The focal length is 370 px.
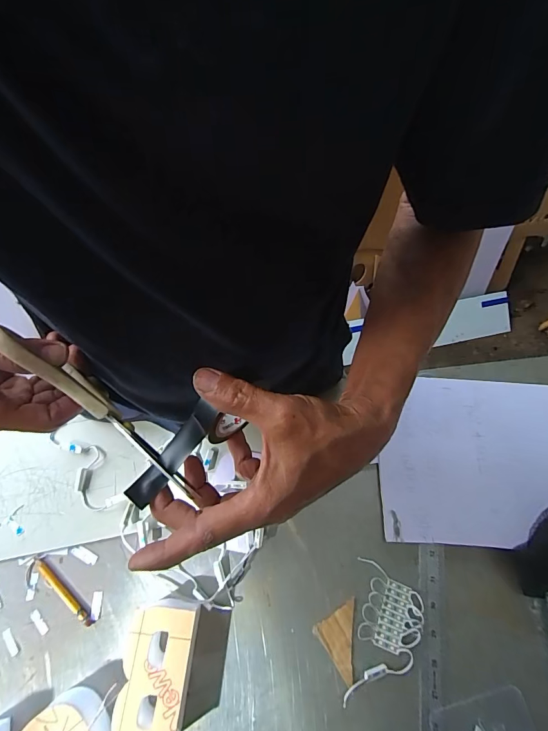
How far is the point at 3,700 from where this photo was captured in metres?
0.356

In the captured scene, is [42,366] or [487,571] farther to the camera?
[487,571]

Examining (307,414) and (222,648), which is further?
(222,648)

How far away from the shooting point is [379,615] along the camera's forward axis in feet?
1.289

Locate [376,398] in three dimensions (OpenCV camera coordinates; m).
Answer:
(0.069, 0.022, 0.251)

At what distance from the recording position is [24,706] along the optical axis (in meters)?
0.355

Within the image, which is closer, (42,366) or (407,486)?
(42,366)

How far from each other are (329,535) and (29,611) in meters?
0.324

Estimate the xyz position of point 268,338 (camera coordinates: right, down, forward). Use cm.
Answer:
(-0.5, -2.3, 30.9)

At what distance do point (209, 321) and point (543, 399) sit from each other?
1.510 feet

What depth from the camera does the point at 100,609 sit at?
15.28 inches

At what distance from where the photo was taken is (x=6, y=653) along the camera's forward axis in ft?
1.214

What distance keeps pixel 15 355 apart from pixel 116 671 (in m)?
0.348

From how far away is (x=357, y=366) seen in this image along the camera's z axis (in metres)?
0.286

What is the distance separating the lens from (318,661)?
0.378 m

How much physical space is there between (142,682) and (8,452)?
28.9 cm

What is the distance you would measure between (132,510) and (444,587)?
35.6 cm

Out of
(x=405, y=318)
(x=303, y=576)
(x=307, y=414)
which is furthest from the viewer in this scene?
(x=303, y=576)

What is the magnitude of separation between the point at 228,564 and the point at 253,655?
0.088m

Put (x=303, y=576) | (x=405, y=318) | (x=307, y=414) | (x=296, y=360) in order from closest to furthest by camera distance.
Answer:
(x=307, y=414) → (x=405, y=318) → (x=296, y=360) → (x=303, y=576)

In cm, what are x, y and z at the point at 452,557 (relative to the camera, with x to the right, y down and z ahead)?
(20.1, 21.7, 41.8)

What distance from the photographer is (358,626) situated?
1.274ft

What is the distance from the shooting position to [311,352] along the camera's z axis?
1.194ft
